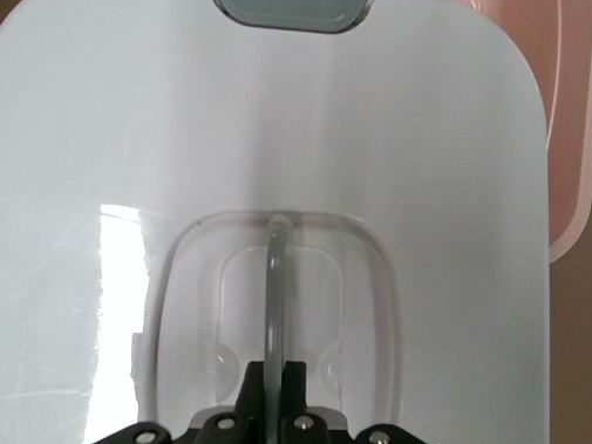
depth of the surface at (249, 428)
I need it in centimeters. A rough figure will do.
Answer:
12 cm
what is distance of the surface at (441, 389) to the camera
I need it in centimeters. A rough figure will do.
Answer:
19 cm
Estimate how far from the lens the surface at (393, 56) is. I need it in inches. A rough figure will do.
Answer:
7 in
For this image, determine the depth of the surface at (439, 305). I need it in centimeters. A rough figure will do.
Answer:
19 cm
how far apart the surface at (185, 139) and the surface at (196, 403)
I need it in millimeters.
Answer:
102 mm
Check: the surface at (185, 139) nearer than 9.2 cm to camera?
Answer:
Nope
